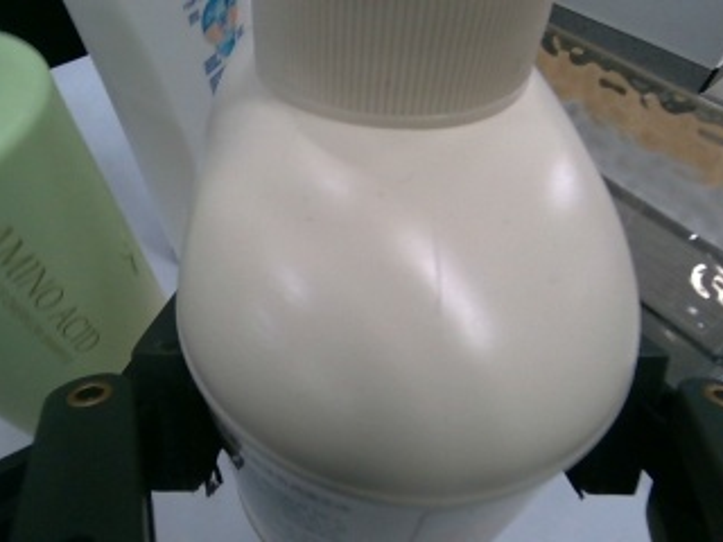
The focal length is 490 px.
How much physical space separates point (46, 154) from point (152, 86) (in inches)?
4.07

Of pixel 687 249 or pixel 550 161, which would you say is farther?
pixel 687 249

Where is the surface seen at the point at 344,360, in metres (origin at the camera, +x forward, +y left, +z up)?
(0.057, 0.002, -0.010)

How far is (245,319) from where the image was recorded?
0.06 m

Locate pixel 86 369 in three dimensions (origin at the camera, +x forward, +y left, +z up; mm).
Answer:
(155, 90, -32)

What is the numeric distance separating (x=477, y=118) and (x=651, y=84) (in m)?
0.30

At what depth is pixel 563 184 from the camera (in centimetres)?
6.7

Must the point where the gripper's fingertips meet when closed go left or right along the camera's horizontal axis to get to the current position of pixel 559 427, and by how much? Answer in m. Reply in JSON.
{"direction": "right", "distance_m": 0.023}

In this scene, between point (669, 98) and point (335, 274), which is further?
point (669, 98)

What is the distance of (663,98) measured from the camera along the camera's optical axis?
0.999 ft

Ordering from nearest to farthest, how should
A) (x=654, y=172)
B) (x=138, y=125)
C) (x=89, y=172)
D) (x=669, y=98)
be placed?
(x=89, y=172) < (x=138, y=125) < (x=669, y=98) < (x=654, y=172)

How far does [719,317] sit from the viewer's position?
0.29 metres

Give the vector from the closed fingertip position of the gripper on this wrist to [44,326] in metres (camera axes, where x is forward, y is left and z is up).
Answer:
(0.020, 0.091, -0.009)

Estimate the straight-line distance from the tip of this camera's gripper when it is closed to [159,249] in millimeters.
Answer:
243

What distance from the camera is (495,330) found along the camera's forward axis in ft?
0.19

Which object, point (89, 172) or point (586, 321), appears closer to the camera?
point (586, 321)

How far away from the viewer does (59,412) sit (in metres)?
0.06

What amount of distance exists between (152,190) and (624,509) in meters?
0.28

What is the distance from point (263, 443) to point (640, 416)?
5.8 cm

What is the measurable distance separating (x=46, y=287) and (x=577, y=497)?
0.778 ft

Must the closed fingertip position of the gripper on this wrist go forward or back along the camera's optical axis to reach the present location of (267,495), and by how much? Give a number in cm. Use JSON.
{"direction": "back", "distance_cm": 3.8}

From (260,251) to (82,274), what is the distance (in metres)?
0.10

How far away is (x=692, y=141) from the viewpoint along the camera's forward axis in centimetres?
30.4

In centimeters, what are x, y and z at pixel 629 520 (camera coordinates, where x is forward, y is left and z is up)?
(23.0, -12.1, -11.4)

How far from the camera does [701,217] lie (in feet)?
1.06

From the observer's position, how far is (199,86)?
222 mm

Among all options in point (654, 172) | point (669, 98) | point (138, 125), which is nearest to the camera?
point (138, 125)
